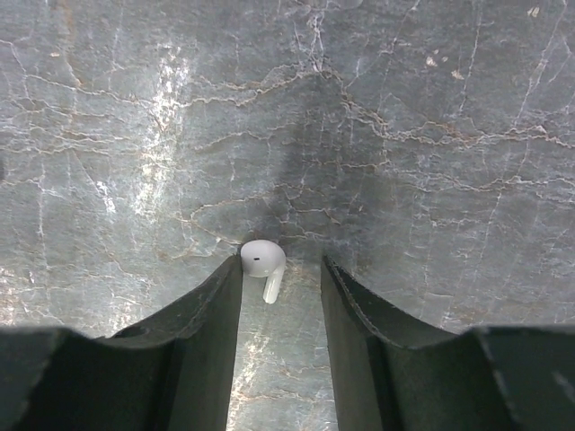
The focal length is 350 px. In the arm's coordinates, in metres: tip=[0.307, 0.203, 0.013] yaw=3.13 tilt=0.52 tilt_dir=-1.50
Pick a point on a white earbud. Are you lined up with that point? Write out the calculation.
White earbud: pixel (262, 256)
Where the gripper would land: (281, 265)
Error right in the image ~ -0.008 m
Error up in the image ~ 0.004 m
Image right, in the arm's axes = (cos(yaw), sin(yaw)) = (cos(3.13), sin(3.13)) = (-1.000, 0.012)
Image up, in the arm's axes = (-sin(yaw), cos(yaw)) = (-0.012, -1.000)
Move = error right * image right + error up * image up = -0.008 * (-1.000, 0.012) + 0.004 * (-0.012, -1.000) = (0.008, -0.004) m
New position = tip + move = (0.307, 0.203) + (0.008, -0.004) = (0.315, 0.199) m
Distance to move = sqrt(0.008**2 + (-0.004)**2) = 0.009 m
Lined up (within 0.02 m)? 0.009 < 0.02, so yes
